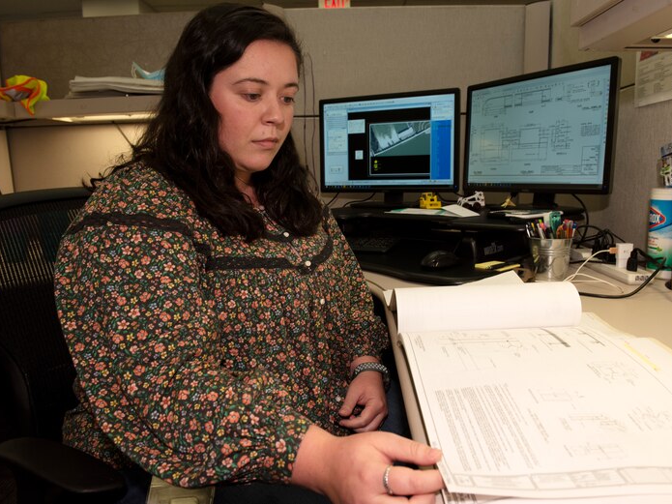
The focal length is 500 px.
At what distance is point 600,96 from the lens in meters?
1.12

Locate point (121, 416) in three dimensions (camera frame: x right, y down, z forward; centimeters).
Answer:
(-24, 19, 58)

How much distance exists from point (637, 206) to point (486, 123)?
456 millimetres

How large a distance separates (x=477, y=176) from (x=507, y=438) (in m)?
1.14

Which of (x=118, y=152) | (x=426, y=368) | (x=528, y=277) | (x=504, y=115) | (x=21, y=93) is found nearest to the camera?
(x=426, y=368)

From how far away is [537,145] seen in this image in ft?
4.18

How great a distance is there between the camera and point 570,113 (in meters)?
1.18

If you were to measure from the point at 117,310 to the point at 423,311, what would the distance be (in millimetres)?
406

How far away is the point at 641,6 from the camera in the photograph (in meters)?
0.68

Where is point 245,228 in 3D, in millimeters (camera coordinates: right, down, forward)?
(-138, -35, 770)

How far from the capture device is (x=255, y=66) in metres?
0.77

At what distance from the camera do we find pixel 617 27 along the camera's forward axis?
74 cm

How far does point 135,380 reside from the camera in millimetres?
556

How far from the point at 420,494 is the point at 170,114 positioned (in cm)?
65

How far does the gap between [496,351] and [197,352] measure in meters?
0.36

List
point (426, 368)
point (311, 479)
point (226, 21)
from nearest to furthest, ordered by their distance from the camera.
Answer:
point (311, 479) → point (426, 368) → point (226, 21)

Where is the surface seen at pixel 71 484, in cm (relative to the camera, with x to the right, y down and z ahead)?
(-27, 24, 53)

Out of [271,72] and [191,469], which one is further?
[271,72]

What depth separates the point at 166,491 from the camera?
614 millimetres

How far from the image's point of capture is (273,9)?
1627 millimetres

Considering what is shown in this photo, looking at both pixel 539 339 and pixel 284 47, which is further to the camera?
pixel 284 47

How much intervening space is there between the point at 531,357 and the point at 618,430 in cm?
17

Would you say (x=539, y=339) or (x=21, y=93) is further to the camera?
(x=21, y=93)
